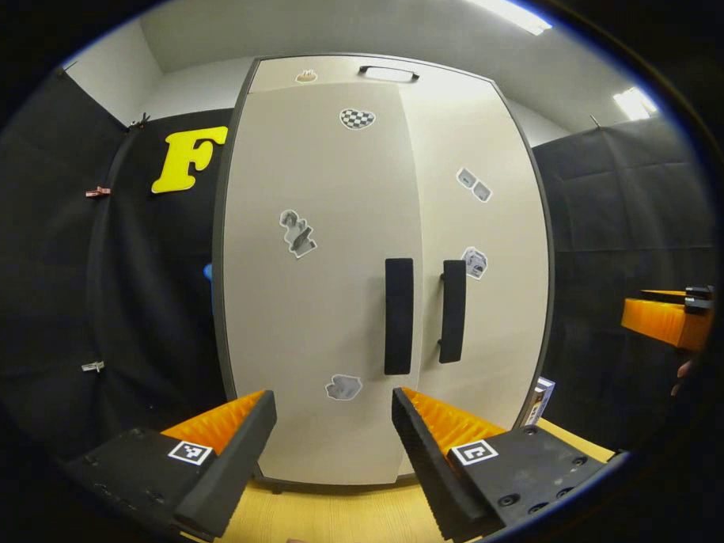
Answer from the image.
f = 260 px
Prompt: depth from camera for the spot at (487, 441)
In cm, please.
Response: 7 cm

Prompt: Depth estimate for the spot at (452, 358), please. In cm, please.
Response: 27 cm

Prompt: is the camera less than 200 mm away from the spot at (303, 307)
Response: No

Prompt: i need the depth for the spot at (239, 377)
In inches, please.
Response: 11 in

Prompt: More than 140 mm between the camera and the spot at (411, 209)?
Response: Yes

